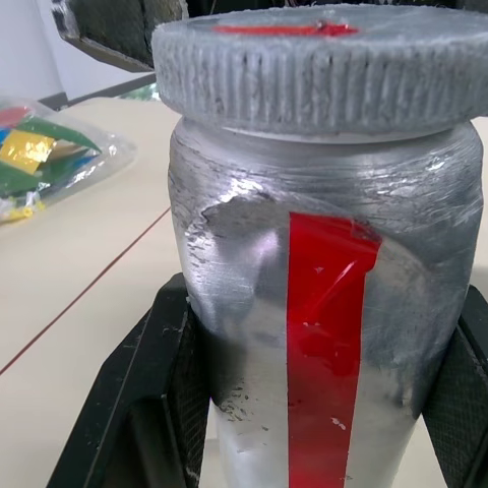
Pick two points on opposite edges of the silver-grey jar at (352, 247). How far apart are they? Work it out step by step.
Real size: about 4.6 cm
Edges: (178, 247), (474, 247)
Size in the image = 474 - 178 = 296 px
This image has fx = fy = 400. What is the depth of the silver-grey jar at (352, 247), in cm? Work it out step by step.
Depth = focal length * real size / size in the image = 400 * 4.6 / 296 = 6.2 cm
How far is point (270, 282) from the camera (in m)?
0.058
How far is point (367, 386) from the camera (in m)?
0.064
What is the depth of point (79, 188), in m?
0.393
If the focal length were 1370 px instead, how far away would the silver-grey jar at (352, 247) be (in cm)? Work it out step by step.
Depth = focal length * real size / size in the image = 1370 * 4.6 / 296 = 21.3 cm
